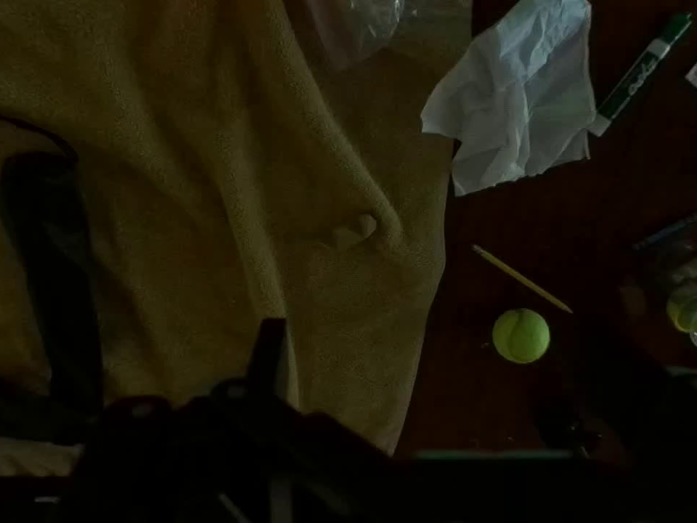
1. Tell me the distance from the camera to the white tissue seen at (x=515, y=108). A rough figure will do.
About 50 cm
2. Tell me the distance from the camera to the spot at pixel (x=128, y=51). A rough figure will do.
About 44 cm
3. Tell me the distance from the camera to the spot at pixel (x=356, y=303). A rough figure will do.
About 62 cm
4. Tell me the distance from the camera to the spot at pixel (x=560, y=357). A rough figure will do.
About 70 cm
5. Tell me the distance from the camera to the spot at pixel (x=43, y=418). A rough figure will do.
About 59 cm
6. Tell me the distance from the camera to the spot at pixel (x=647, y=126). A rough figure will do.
About 54 cm
